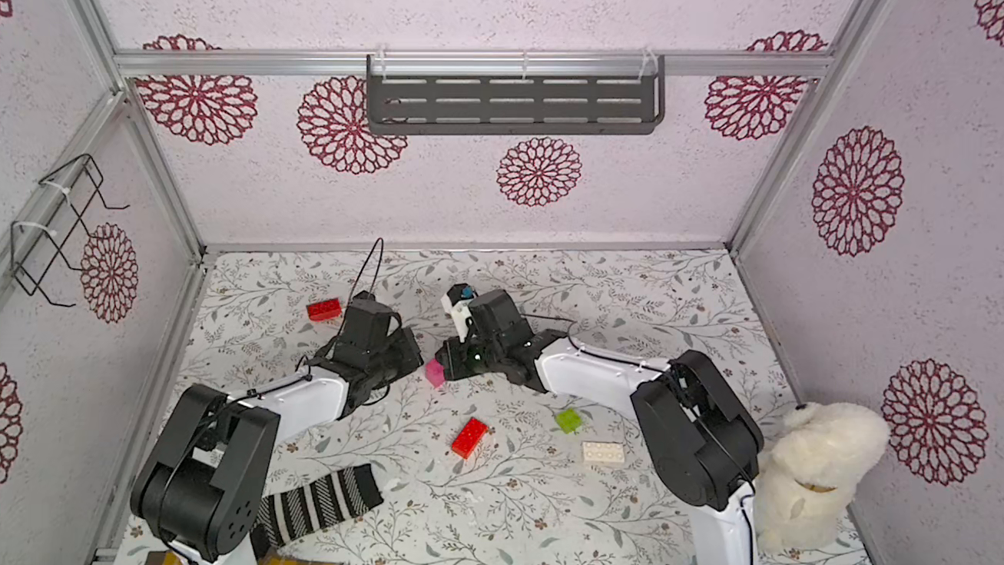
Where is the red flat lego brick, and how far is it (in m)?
(474, 432), 0.946 m
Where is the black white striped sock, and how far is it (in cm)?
(304, 509), 87.5 cm
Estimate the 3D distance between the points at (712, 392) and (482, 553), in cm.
44.4
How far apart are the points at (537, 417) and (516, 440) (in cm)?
5.7
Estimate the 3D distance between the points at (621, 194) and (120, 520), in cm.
108.0
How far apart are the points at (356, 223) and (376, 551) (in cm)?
67.1
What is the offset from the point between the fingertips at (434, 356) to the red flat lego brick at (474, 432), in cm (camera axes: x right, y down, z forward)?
6.7, 12.2, -3.6
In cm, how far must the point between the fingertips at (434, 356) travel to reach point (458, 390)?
8.5
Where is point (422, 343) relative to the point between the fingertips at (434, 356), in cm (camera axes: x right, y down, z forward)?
-2.4, -1.4, 9.8
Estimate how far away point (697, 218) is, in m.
1.24
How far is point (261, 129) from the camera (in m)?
1.06
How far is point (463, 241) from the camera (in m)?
1.28
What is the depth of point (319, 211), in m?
1.21
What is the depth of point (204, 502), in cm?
48.0
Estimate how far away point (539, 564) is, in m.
0.83
